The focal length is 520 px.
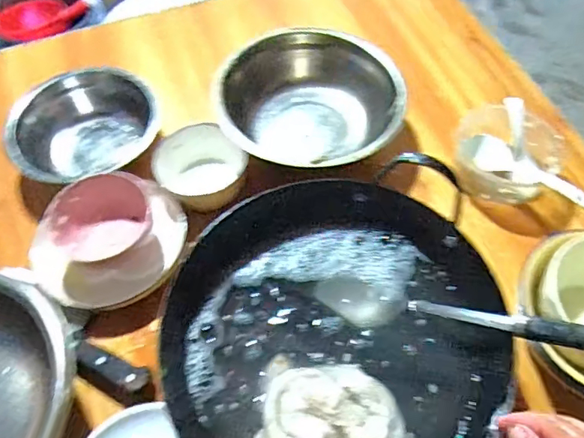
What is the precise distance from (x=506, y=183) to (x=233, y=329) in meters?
0.40

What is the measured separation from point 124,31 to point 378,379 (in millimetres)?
728

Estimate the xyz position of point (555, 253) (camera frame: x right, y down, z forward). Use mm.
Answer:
(288, 37, 552)

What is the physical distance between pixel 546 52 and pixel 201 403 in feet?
7.06

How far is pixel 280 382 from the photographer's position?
525 mm

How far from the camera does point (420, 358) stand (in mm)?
539

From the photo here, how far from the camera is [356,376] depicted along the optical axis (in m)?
0.53

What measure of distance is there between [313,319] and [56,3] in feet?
4.66

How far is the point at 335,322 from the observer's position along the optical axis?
56.1cm

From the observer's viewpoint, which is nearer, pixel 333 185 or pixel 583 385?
pixel 583 385

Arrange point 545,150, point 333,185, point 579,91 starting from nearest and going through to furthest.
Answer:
1. point 333,185
2. point 545,150
3. point 579,91

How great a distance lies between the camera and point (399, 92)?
0.70 meters

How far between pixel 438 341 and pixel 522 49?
1.99 metres

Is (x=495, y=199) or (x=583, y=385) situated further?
(x=495, y=199)

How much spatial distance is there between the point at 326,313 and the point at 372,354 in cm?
6.6

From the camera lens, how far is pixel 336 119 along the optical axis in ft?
2.50

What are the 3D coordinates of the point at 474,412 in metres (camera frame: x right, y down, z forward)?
(0.180, 0.191, 0.501)

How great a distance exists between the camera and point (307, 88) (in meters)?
0.75

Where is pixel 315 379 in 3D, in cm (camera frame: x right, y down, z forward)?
(2.4, 16.3, 52.6)

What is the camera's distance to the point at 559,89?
2.07m

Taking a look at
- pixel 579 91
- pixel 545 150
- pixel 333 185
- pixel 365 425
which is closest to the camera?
pixel 365 425

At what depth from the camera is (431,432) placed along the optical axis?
19.70 inches

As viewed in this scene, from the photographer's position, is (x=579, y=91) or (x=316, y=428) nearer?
(x=316, y=428)
